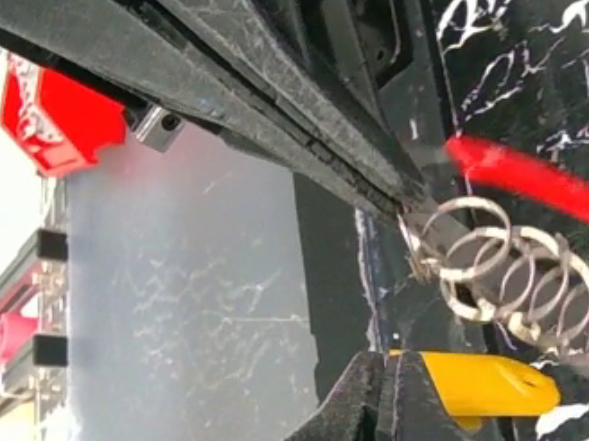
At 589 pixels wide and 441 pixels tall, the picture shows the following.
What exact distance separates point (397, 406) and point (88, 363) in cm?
64.0

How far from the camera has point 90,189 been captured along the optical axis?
78.1 cm

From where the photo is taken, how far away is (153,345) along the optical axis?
603 millimetres

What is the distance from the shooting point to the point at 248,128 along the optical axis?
176 mm

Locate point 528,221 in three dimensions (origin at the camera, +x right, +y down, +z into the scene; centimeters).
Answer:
(9.8, 0.0, 31.6)

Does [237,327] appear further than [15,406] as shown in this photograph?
No

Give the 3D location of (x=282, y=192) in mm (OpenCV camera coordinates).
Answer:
(-5, -16, 484)

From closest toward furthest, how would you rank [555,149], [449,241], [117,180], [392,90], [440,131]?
[449,241] < [555,149] < [440,131] < [392,90] < [117,180]

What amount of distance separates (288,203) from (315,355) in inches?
3.95

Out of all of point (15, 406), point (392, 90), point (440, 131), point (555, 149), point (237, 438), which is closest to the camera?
point (555, 149)

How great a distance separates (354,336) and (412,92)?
129mm

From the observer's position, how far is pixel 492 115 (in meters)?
0.347

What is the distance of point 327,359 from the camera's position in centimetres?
41.2

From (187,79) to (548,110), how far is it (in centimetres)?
19.2

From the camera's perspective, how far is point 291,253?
463 mm

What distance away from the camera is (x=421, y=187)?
0.171 metres

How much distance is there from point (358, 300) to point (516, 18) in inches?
6.21

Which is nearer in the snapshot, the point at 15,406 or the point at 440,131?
the point at 440,131

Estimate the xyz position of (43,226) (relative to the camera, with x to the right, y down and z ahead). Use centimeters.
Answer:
(-24.7, 0.8, 83.7)

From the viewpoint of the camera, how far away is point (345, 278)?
1.355 feet

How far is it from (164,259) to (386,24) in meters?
0.277

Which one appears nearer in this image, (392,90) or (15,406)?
(392,90)

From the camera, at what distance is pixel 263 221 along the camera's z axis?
49.8 cm
